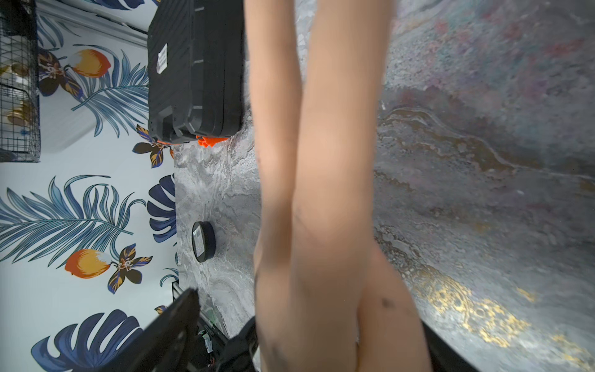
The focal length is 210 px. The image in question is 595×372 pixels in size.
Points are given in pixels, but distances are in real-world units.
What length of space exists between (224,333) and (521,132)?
19.32 inches

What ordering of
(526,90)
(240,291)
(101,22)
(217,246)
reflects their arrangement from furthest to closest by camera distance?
(101,22)
(217,246)
(240,291)
(526,90)

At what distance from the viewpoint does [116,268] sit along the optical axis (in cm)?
60.1

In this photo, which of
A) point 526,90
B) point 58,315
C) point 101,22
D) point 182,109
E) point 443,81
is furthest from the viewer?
point 101,22

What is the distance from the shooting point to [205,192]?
1.536 feet

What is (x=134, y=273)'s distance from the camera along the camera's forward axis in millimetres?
630

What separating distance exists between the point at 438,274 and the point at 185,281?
0.623m

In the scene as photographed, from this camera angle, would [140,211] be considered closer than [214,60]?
No

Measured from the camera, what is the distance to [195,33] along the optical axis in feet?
0.961

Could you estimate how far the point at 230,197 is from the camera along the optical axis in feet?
1.260

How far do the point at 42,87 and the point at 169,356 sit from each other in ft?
2.571

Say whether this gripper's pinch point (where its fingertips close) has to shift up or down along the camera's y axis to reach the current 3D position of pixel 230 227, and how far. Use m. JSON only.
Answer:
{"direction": "down", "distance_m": 0.027}

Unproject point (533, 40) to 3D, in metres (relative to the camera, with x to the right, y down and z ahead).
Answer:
(0.143, -0.077, 0.121)

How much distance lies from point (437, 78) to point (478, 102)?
0.032 metres

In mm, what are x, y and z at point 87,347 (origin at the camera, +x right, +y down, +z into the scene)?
(-529, 407, 548)

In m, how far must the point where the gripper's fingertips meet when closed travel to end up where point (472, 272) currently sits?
0.132

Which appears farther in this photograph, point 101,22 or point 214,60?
point 101,22

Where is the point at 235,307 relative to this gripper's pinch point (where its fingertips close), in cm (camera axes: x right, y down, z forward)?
(-9.6, 16.1, 28.0)

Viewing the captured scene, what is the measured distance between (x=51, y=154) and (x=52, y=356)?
0.464 metres

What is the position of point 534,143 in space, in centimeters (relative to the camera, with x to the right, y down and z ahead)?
(14.4, -2.1, 12.1)

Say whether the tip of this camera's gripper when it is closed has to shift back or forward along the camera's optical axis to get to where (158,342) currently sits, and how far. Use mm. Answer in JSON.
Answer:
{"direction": "back", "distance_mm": 28}

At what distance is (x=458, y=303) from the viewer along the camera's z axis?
146 mm

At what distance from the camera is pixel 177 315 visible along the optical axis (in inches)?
3.06

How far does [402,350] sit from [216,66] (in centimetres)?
34.8

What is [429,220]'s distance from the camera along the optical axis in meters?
0.158

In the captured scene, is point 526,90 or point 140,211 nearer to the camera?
point 526,90

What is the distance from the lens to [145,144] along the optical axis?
66.8 centimetres
